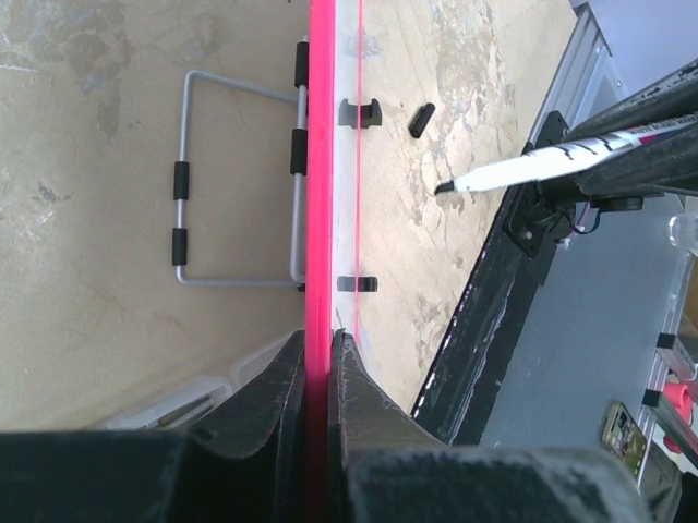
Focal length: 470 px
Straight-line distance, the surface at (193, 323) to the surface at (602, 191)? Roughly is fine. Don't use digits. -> twenty-eight centimetres
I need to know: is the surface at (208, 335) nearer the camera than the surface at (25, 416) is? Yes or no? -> no
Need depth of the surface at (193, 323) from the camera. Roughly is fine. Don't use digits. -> thirty-four centimetres
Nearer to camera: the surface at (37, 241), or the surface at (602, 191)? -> the surface at (602, 191)
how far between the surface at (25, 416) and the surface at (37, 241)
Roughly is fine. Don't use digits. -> eleven centimetres
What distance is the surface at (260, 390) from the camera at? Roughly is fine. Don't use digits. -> nine centimetres
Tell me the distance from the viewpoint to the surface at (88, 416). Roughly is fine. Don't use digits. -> thirty centimetres
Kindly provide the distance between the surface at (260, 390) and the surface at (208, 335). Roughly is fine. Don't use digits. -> twenty-seven centimetres
